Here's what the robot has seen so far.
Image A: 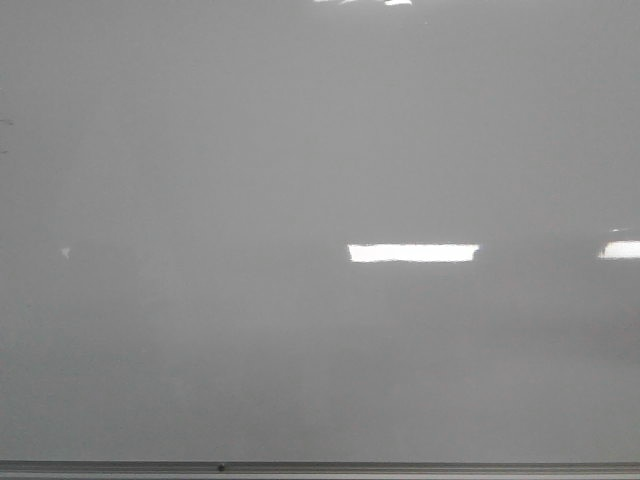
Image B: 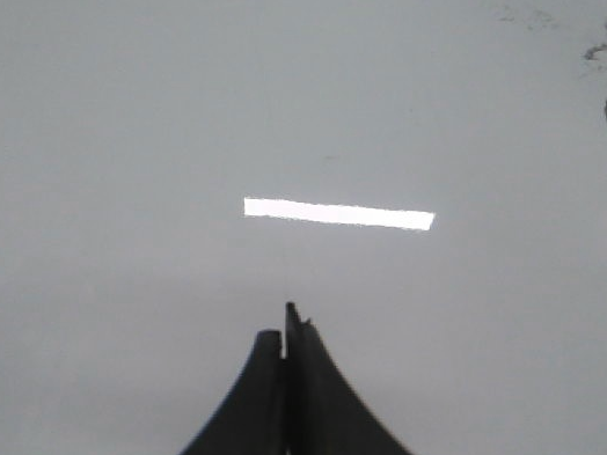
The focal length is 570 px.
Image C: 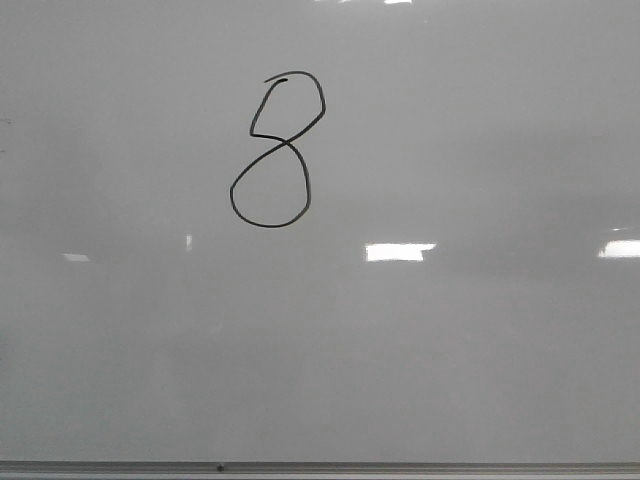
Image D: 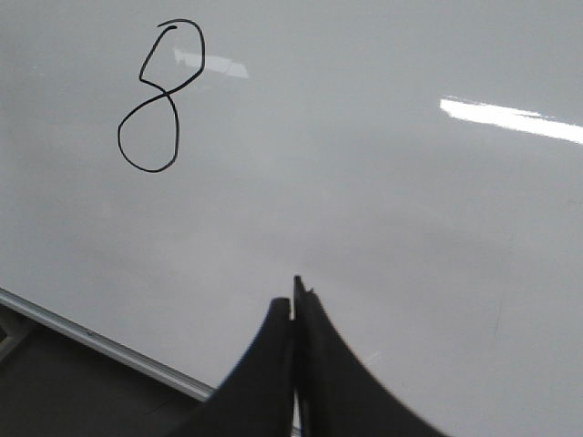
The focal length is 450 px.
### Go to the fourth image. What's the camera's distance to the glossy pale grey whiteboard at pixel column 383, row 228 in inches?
About 13.3 inches from the camera.

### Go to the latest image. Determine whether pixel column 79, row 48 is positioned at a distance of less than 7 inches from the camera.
nope

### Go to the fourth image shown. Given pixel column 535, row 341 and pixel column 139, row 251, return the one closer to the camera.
Going with pixel column 535, row 341.

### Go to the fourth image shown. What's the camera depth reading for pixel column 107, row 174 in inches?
Maybe 17.2 inches.

